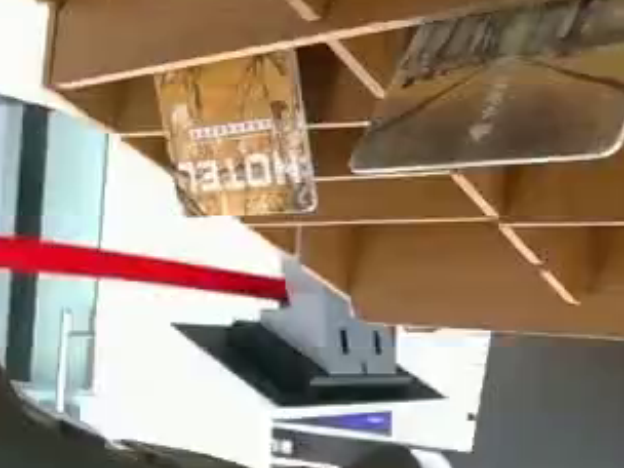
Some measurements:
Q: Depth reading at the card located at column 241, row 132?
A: 0.25 metres.
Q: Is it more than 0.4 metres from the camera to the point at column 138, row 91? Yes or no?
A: No.
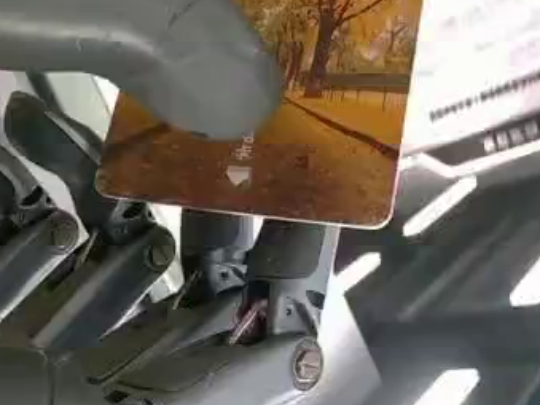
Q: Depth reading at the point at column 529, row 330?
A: 3.55 metres.
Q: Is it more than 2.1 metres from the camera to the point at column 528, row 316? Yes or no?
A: Yes.
